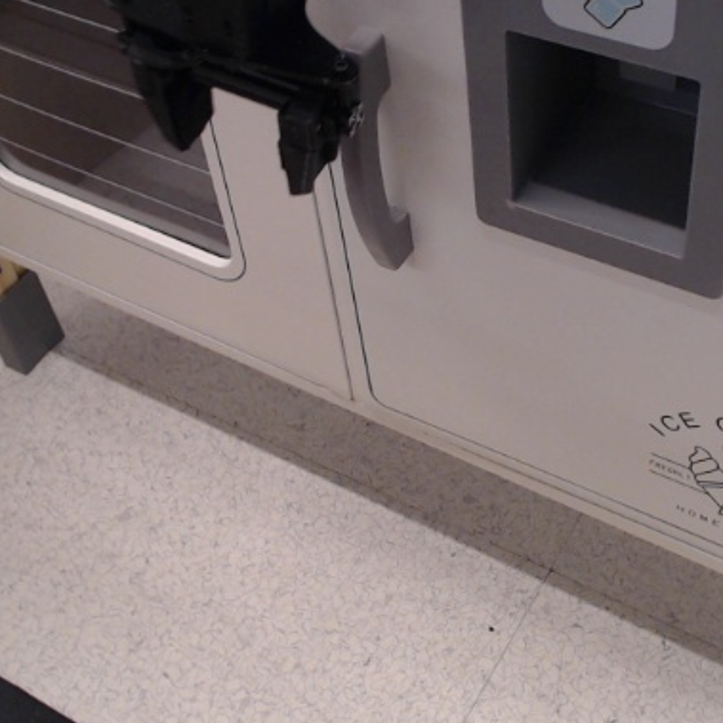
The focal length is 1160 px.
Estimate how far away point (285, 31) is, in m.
0.427
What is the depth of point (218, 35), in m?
0.410
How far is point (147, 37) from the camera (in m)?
0.438
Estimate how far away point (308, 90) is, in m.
0.427
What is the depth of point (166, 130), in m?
0.469
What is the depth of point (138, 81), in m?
0.448
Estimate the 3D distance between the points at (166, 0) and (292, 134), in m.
0.068
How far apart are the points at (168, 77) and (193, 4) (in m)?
0.049
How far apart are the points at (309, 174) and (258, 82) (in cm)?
4.0
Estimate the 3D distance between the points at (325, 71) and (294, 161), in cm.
4.4
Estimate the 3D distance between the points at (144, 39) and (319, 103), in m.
0.075
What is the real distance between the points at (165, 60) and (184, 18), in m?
0.035
